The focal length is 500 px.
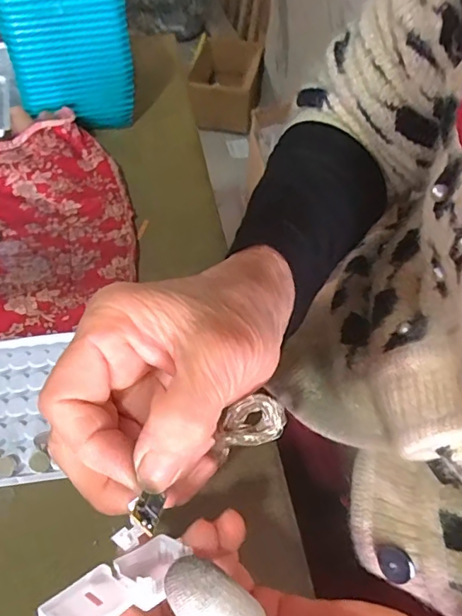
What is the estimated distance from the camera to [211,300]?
0.631ft

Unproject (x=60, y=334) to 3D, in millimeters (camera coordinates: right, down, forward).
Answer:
(-109, 18, 307)

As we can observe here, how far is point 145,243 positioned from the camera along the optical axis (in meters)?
0.379

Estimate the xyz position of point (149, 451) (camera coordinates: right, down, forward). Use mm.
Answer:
(-29, 50, 167)

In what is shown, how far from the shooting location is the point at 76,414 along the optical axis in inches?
6.64

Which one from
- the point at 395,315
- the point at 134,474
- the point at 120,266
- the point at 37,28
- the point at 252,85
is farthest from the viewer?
the point at 252,85

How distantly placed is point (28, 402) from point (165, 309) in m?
0.146

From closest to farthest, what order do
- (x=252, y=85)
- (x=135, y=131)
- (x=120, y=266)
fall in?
(x=120, y=266) < (x=135, y=131) < (x=252, y=85)

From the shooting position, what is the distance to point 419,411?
0.760 ft

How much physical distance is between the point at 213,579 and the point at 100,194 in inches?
12.25

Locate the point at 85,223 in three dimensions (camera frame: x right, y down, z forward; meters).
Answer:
(-0.112, -0.062, 0.378)

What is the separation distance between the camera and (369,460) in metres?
0.302

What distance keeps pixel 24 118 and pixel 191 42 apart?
2058 millimetres

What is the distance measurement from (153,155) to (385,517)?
1.104 feet

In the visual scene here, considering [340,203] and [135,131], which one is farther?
[135,131]

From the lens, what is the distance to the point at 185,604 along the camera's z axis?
157 millimetres

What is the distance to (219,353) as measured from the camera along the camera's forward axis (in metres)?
0.173

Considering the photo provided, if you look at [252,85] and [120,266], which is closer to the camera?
[120,266]

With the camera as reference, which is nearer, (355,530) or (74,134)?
(355,530)

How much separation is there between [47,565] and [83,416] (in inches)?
4.69

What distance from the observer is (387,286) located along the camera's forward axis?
0.301 m

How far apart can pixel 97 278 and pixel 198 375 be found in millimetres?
195

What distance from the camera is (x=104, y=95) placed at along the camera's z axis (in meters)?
0.443
